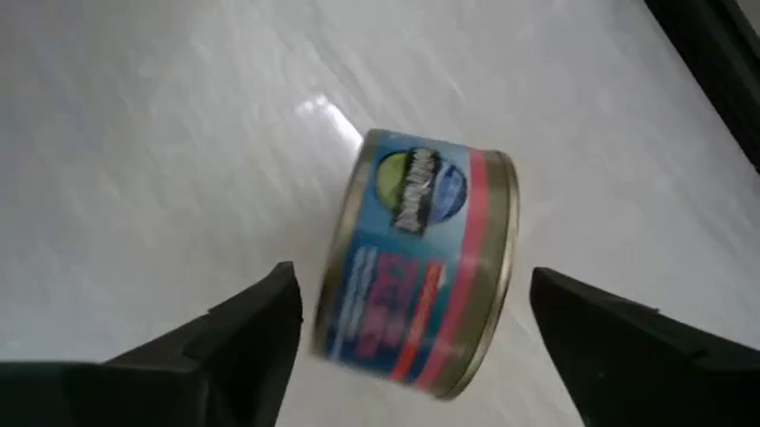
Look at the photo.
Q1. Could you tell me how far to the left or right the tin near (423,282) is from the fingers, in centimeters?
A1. left by 0.2 cm

